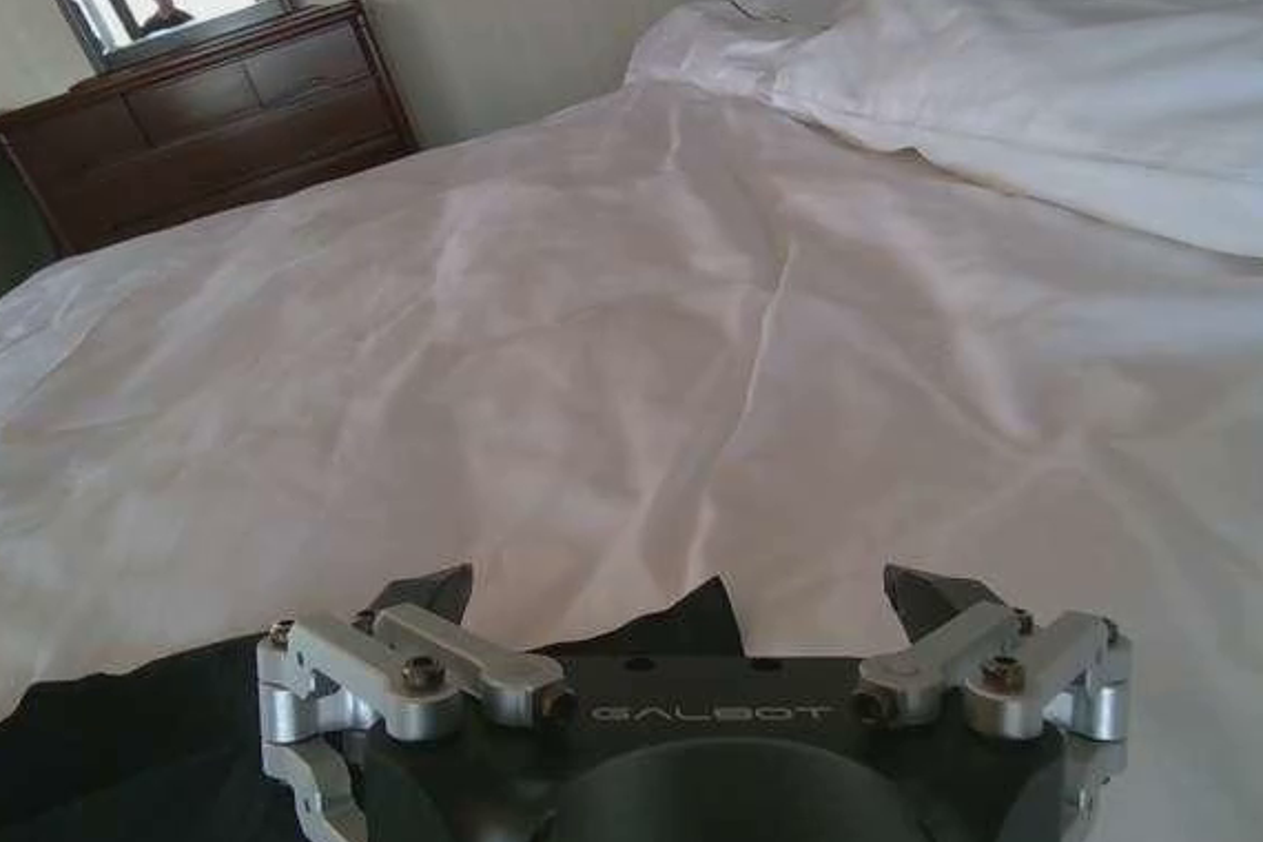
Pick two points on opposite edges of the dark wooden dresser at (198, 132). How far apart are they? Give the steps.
Physical span: about 113.2 cm
Edge pixels: (30, 189), (385, 71)
Span in the image = sqrt((385 - 30)^2 + (189 - 71)^2) = 374 px
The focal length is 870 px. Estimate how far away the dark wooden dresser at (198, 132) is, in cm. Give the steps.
Distance = focal length * physical span / span in the image = 870 * 113.2 / 374 = 263.3 cm
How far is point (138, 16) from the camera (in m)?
2.88
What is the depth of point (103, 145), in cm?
261.7
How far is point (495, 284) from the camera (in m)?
0.67
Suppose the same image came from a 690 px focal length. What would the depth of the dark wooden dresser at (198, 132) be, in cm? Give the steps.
Distance = focal length * physical span / span in the image = 690 * 113.2 / 374 = 208.8 cm
